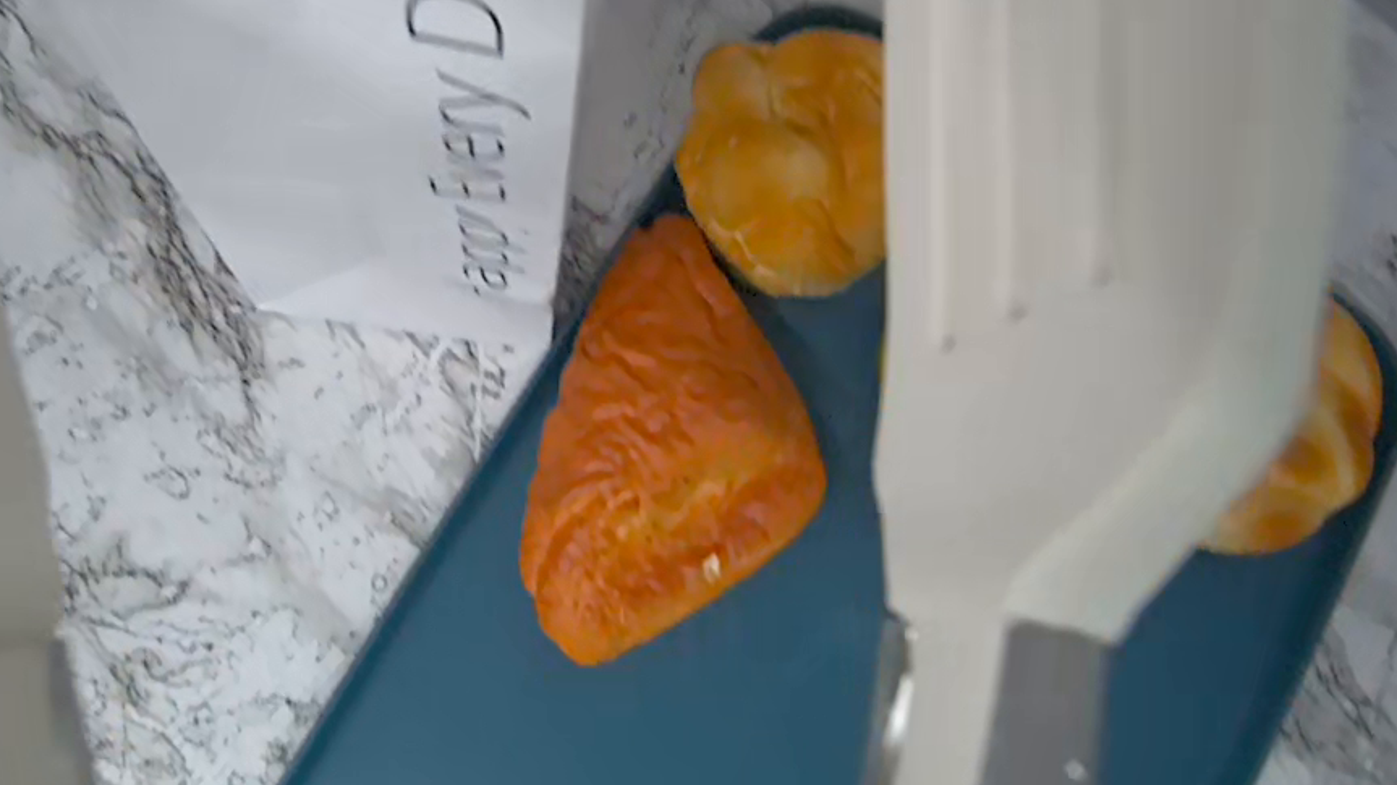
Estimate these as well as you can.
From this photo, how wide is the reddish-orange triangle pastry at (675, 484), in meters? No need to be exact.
Roughly 0.10 m
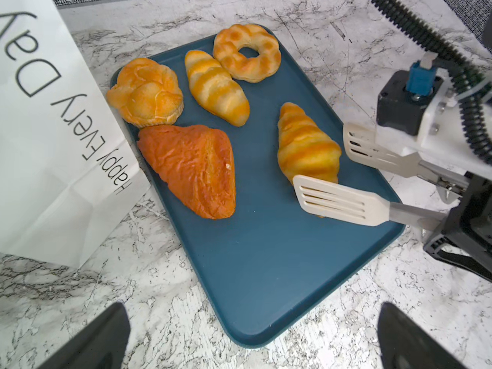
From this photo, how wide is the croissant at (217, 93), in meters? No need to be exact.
Roughly 0.06 m
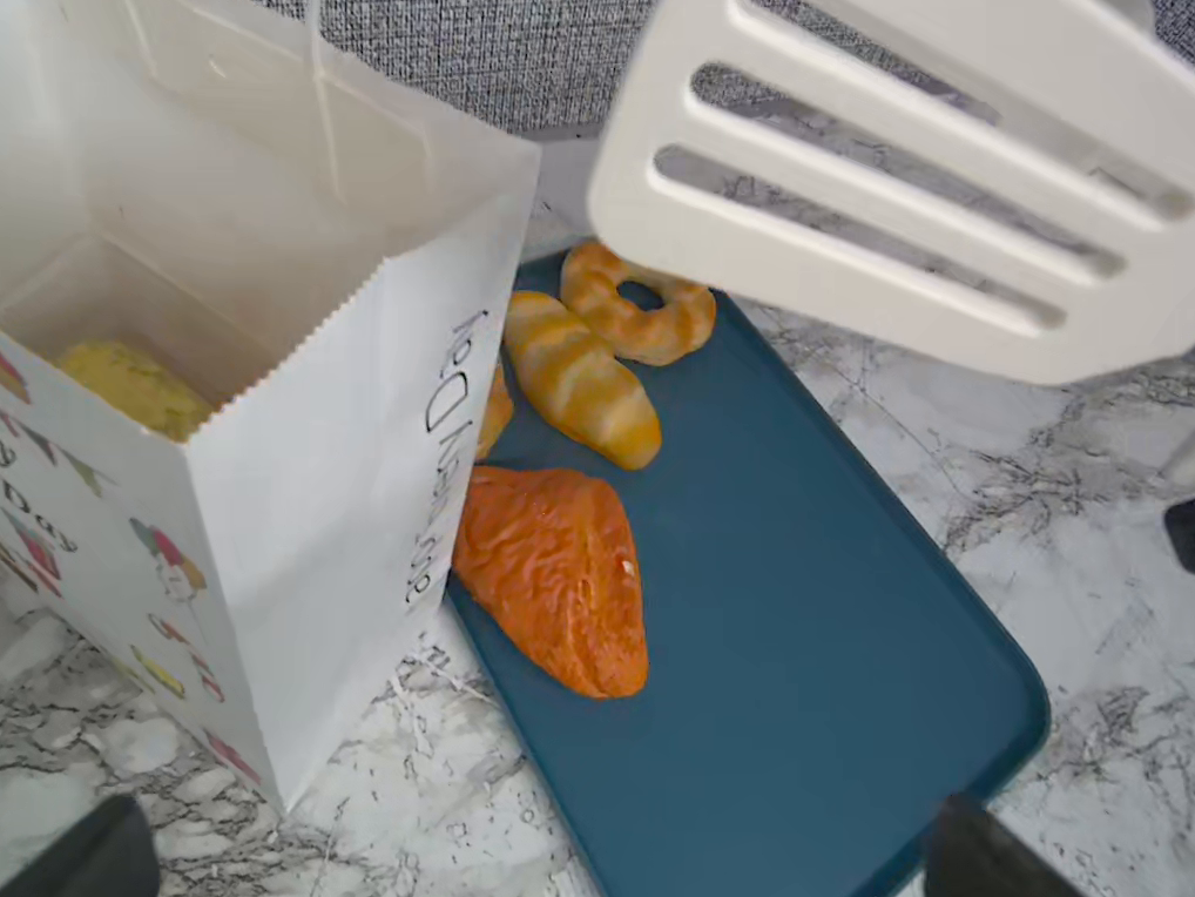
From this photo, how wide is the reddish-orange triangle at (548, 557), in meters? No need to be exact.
Roughly 0.09 m
